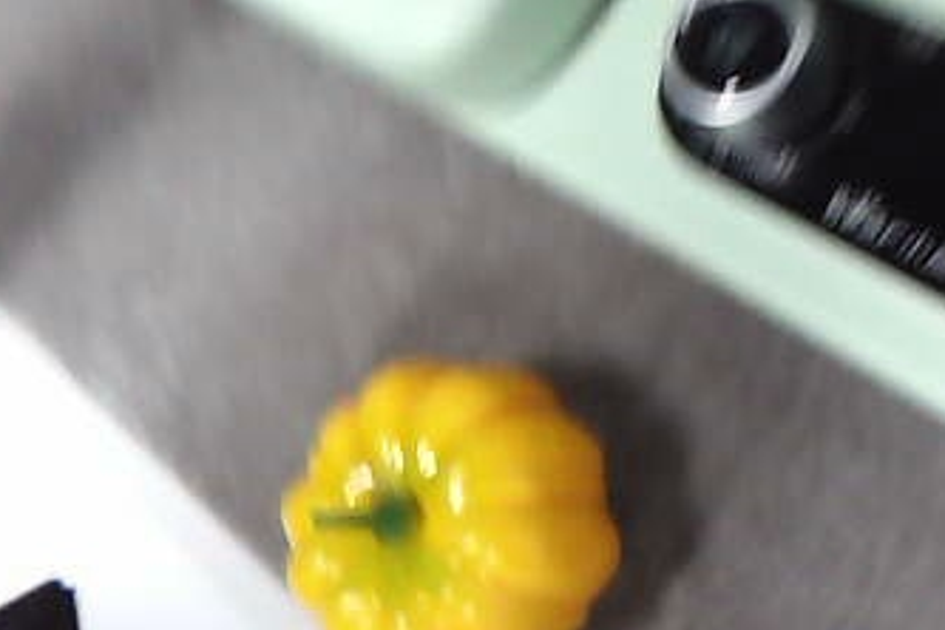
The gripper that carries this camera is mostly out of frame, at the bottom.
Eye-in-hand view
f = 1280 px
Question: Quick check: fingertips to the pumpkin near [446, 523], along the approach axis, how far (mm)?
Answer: 154 mm

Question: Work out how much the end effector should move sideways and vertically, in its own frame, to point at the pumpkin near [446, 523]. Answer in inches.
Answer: left by 0.8 in; down by 3.2 in

